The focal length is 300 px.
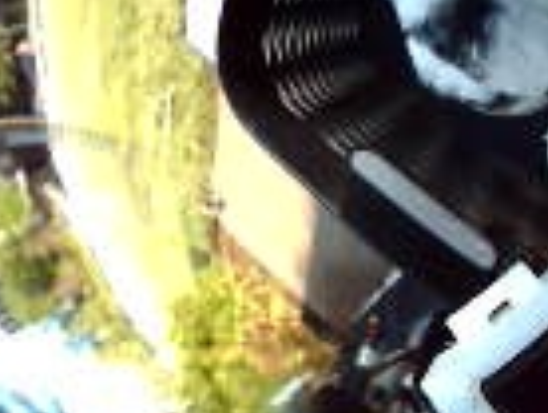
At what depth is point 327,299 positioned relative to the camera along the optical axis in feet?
5.564

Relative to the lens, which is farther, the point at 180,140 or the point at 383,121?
the point at 180,140

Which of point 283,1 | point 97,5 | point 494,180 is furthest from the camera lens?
point 97,5

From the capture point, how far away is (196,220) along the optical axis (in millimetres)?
2507

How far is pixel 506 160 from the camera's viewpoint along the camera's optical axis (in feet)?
0.609

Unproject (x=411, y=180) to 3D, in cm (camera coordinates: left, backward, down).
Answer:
(-8.3, -17.5, -1.3)

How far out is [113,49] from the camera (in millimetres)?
2471

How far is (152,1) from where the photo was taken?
1.548 m

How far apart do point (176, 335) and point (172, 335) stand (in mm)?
28

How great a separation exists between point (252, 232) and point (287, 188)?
23.31 inches

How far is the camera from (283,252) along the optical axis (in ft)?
5.724

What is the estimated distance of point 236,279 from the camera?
7.374ft

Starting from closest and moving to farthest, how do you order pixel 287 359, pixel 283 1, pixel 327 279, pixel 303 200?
pixel 283 1
pixel 303 200
pixel 327 279
pixel 287 359

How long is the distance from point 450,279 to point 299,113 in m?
0.132

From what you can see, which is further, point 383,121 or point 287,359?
point 287,359

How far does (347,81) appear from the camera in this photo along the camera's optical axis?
0.206 metres

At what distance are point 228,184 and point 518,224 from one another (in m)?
1.708

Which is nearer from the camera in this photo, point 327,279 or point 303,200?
point 303,200

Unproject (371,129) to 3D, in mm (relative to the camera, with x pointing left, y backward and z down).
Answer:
(-64, -191, -50)

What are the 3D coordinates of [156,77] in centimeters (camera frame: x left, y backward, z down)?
(81.4, -188.4, -78.9)

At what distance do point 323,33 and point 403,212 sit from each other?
0.460 ft

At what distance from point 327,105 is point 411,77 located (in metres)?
0.083

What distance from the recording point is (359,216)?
158 millimetres
